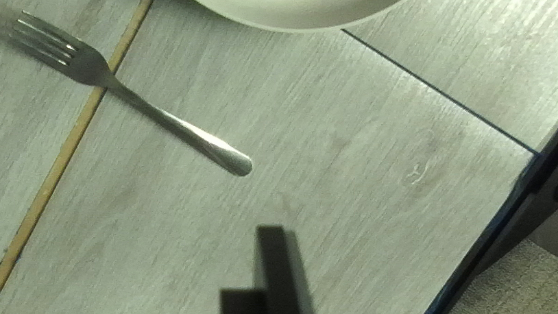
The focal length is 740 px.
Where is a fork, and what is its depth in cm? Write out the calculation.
Pixel: (66, 54)
Opposite edges: (13, 23), (252, 163)
Apparent span = sqrt((252 - 13)^2 + (163 - 23)^2) = 277 px
Actual span: about 17.8 cm
Depth = focal length * actual span / apparent span = 740 * 17.8 / 277 = 47.6 cm
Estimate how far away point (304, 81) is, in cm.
49.5
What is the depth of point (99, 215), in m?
0.506
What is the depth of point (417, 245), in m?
0.564
